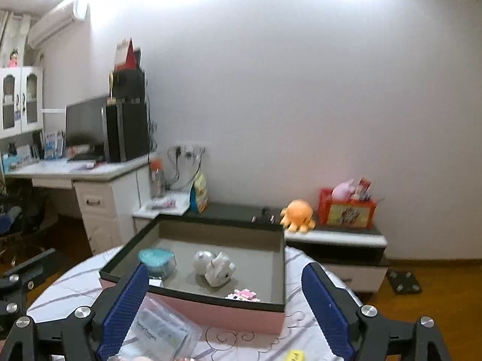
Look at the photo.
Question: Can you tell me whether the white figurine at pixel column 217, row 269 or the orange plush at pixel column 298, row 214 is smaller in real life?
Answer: The white figurine.

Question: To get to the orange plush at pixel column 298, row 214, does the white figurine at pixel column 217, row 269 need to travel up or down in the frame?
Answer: Up.

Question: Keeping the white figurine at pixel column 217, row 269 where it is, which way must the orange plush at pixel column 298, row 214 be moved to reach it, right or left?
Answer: Left.

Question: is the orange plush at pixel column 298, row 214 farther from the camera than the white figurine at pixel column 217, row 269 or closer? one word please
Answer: Farther.

